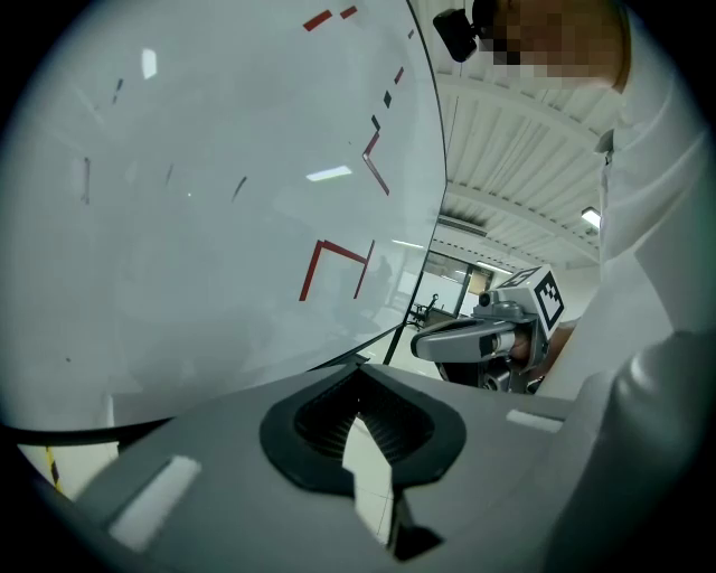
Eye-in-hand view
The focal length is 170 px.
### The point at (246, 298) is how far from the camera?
approximately 0.14 m

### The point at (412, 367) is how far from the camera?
approximately 2.26 m

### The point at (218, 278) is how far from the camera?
approximately 0.12 m

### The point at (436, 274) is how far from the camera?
approximately 4.18 m

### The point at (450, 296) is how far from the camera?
approximately 4.09 m

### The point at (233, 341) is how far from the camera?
approximately 0.14 m

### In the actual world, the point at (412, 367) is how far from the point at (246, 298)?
approximately 2.60 m

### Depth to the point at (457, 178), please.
approximately 2.44 m

